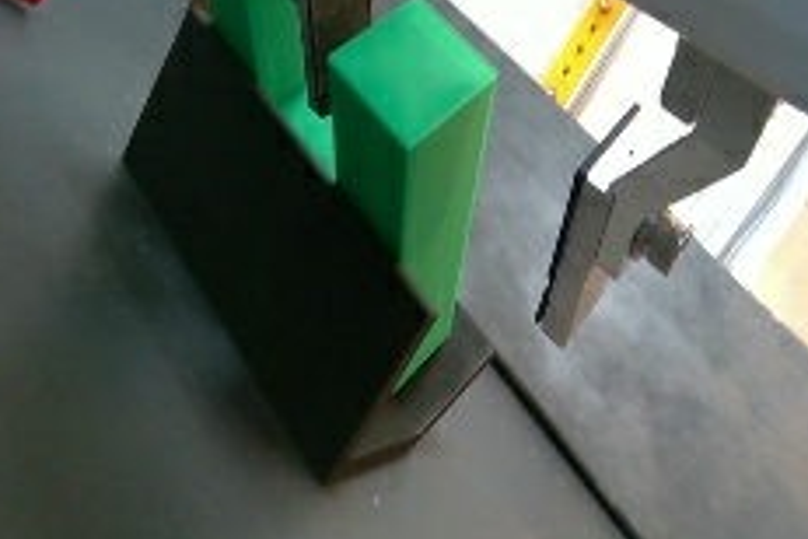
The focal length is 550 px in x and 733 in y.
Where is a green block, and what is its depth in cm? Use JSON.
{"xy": [410, 99], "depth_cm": 12.9}
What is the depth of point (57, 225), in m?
0.14
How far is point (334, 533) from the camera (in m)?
0.14
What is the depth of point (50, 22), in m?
0.23
